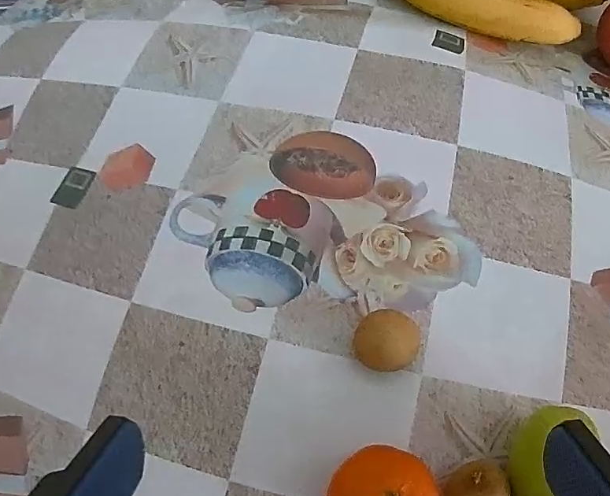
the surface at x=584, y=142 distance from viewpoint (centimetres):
24.9
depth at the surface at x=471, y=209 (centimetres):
23.0
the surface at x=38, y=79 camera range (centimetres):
28.1
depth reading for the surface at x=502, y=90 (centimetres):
26.6
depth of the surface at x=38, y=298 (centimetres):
21.4
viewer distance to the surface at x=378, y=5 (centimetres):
31.3
